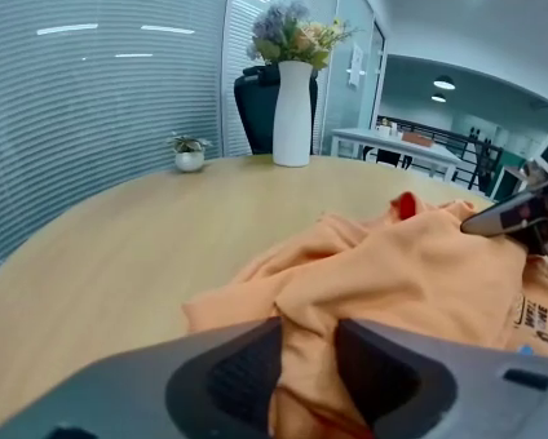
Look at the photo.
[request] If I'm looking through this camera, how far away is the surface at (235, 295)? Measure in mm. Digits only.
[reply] 126
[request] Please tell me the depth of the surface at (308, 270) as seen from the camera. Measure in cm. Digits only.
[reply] 12.8
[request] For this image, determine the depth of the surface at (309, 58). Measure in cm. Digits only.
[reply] 33.9
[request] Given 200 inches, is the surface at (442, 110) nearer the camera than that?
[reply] yes
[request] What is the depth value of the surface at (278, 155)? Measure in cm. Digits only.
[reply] 46.0
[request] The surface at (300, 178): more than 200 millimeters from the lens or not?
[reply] yes
